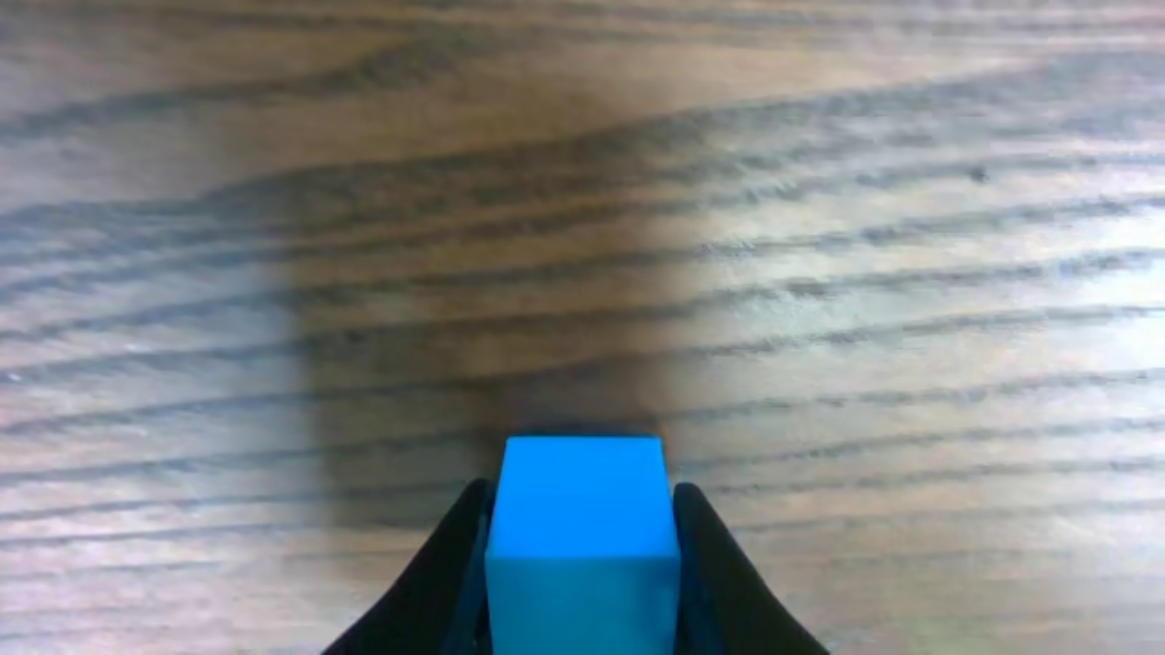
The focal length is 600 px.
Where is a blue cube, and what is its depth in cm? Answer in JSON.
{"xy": [585, 548], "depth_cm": 7.5}
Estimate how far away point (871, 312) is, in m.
0.090
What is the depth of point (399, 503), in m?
0.103
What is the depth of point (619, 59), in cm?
7.4
